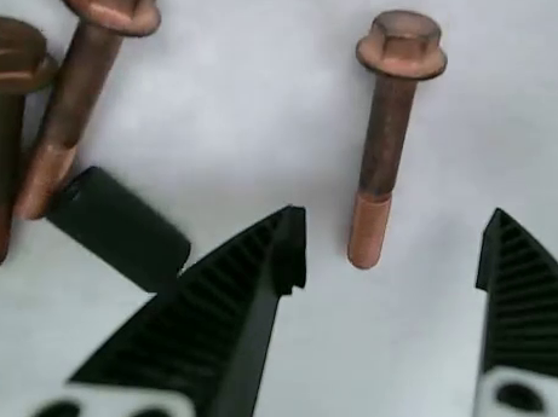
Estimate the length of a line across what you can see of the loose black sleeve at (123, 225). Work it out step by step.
Physical span ≈ 1.9 cm
Opposite edges: (99, 258), (142, 201)
Apparent span = √((142 − 99)² + (258 − 201)²) = 71 px
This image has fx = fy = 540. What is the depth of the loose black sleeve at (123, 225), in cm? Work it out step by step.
Depth = focal length × physical span / apparent span = 540 × 1.9 / 71 = 14.5 cm
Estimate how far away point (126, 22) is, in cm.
11.4
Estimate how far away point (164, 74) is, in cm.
13.7
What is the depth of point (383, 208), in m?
0.15
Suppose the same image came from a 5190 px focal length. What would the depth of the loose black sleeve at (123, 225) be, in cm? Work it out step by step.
Depth = focal length × physical span / apparent span = 5190 × 1.9 / 71 = 138.9 cm
